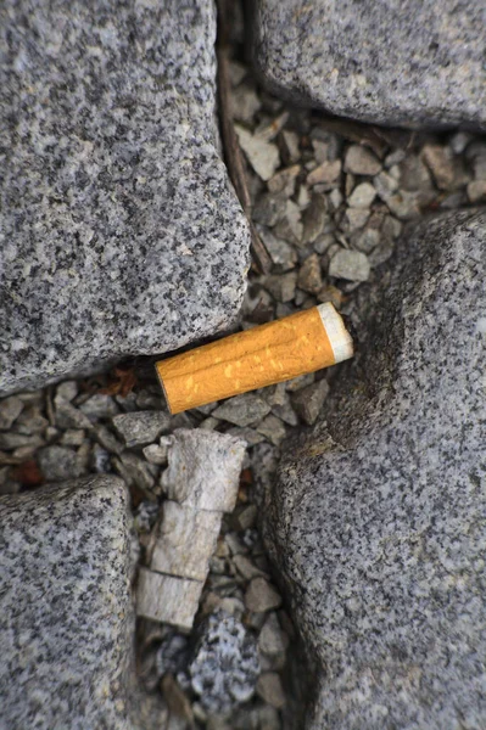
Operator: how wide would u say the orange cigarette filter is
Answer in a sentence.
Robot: The orange cigarette filter measures 8 millimeters across.
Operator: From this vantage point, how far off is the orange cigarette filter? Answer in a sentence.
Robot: Looking through the camera, the orange cigarette filter is about 117 millimeters away.
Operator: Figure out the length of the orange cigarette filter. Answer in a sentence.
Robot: The longest side of the orange cigarette filter is approximately 26 millimeters.
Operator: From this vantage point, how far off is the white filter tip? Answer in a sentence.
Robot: Looking through the camera, the white filter tip is about 116 millimeters away.
